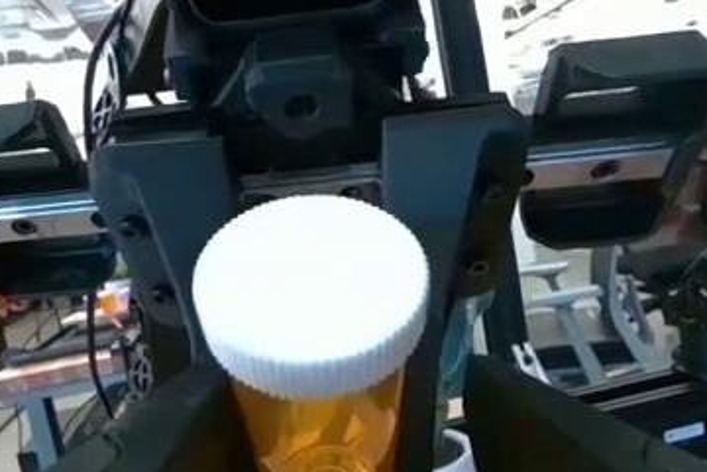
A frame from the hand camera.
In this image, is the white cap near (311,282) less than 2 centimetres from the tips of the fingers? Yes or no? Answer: no
